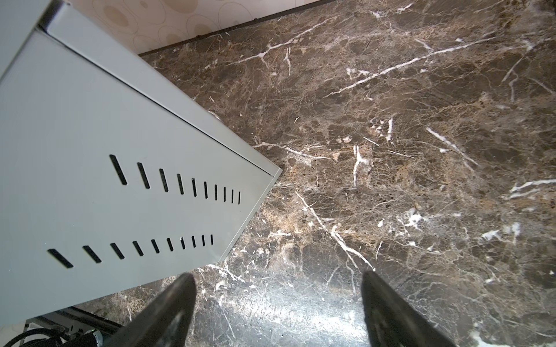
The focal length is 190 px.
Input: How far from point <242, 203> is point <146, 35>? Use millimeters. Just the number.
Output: 639
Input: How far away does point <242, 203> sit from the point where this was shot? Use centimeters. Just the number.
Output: 33.0
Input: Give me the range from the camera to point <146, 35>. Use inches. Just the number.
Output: 24.1
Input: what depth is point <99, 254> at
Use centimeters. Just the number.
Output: 16.9
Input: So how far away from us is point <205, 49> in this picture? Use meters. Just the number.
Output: 0.546
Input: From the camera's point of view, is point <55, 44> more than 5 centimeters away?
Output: Yes.
